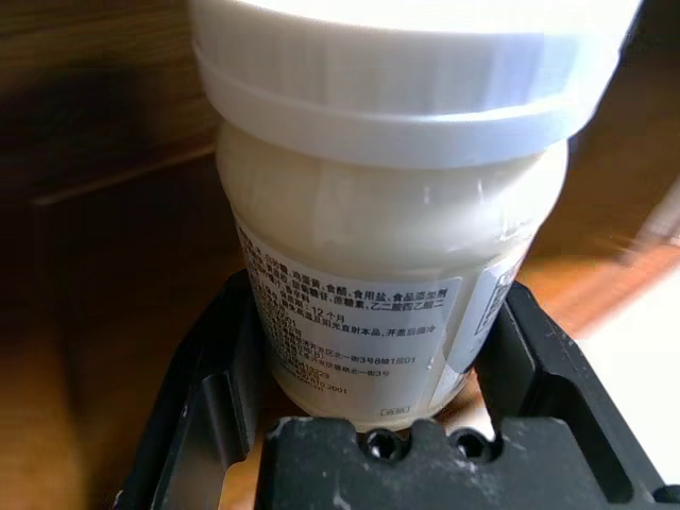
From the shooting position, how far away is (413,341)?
66 mm

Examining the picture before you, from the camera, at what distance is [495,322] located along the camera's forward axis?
0.272ft

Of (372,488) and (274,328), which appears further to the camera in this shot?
(274,328)

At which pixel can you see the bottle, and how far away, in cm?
(394, 214), 5.3 cm

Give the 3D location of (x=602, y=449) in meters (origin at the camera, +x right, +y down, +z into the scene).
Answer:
(0.040, 0.029, 0.062)

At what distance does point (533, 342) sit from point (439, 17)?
0.06 meters

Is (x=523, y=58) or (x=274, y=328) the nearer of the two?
(x=523, y=58)

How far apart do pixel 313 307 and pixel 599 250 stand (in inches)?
4.63

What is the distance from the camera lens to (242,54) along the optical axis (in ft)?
0.17

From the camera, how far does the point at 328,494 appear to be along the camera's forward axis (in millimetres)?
53

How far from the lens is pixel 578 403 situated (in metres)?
0.07

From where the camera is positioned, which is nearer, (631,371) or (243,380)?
(243,380)

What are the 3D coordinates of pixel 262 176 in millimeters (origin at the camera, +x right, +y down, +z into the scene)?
(-11, -11, 57)

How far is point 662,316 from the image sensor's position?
12.1cm

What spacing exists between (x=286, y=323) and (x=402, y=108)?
39 mm

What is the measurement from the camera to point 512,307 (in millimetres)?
80

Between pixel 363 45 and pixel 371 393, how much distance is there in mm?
58

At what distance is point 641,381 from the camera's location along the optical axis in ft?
0.33
